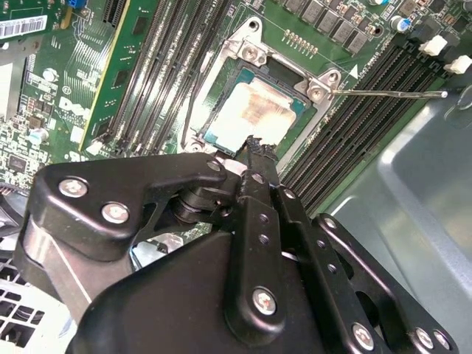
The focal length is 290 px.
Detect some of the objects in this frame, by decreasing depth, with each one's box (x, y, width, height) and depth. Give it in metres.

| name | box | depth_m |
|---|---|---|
| black memory slot | [282, 38, 166, 175] | 0.194 |
| black memory slot | [145, 2, 76, 152] | 0.193 |
| black memory slot | [108, 1, 58, 135] | 0.186 |
| black memory slot | [122, 0, 67, 149] | 0.161 |
| black memory slot | [149, 0, 83, 153] | 0.158 |
| black memory slot | [136, 0, 75, 145] | 0.155 |
| white connector | [444, 55, 28, 19] | 0.154 |
| white connector | [419, 35, 29, 21] | 0.149 |
| green computer motherboard | [0, 0, 472, 212] | 0.147 |
| green RAM module | [80, 0, 79, 150] | 0.135 |

